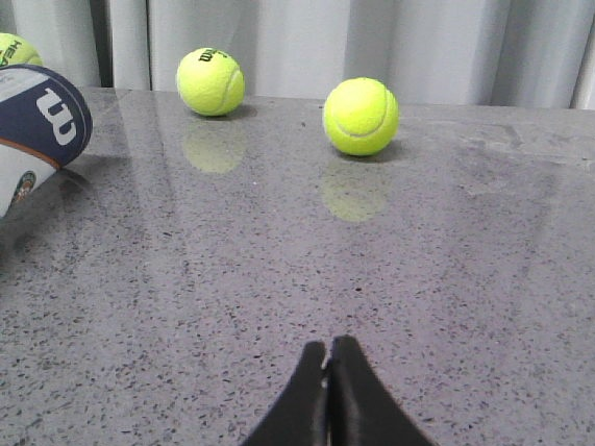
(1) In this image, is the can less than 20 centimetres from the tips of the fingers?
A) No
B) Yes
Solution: A) No
